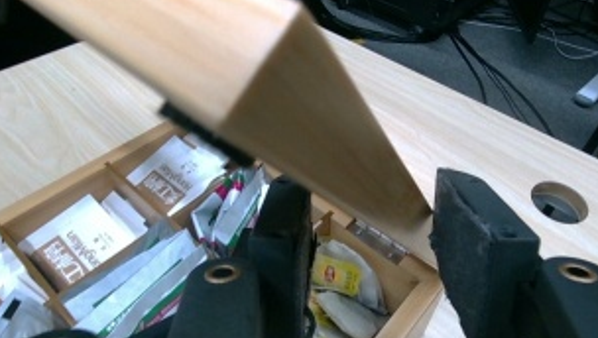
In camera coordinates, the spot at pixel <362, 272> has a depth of 25.0 cm.
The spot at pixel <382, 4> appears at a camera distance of 173.2 cm.
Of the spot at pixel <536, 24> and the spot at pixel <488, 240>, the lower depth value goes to the spot at pixel <488, 240>.
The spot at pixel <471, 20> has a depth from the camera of 191.7 cm.
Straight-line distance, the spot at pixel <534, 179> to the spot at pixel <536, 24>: 141.9 cm.
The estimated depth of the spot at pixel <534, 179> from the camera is 38.4 cm.
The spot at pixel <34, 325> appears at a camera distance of 21.7 cm.
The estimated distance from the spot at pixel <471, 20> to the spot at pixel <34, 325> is 208.1 cm.
